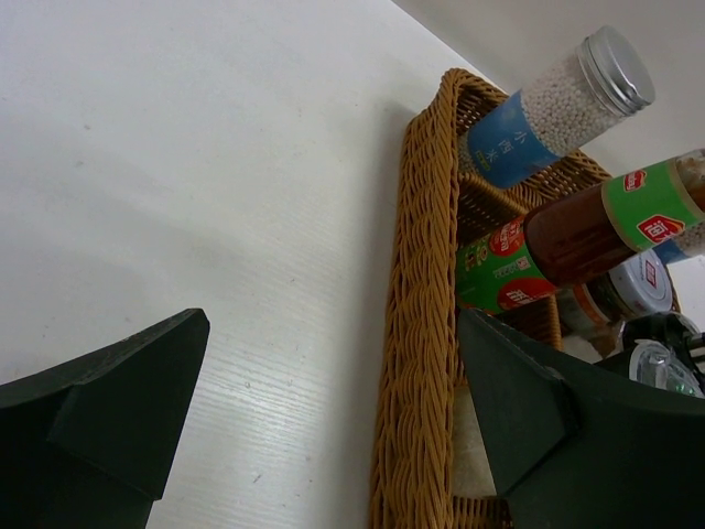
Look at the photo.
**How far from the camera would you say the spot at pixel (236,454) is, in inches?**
8.2 in

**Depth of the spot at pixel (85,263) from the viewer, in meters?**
0.206 m

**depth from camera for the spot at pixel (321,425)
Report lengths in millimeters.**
238 mm

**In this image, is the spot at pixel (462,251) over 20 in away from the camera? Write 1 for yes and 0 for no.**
0

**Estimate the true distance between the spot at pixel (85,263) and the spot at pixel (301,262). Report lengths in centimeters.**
11.8 cm

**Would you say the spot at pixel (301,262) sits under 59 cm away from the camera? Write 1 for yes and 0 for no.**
1

